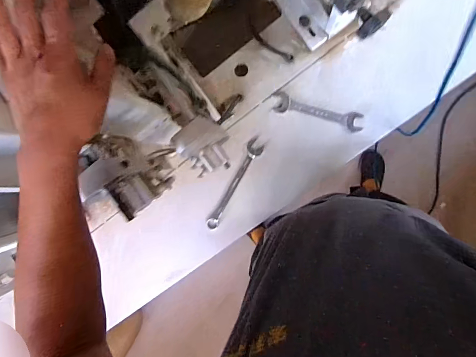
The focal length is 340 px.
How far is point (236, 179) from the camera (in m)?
0.954
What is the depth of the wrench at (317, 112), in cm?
91.8
